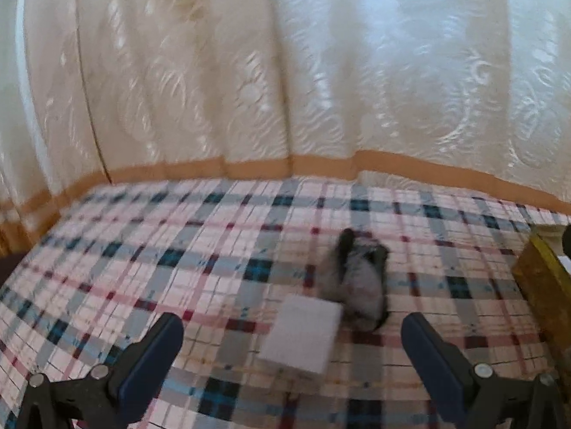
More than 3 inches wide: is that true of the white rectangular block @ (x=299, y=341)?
No
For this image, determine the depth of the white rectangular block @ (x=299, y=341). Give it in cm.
The white rectangular block @ (x=299, y=341) sits about 13.7 centimeters away.
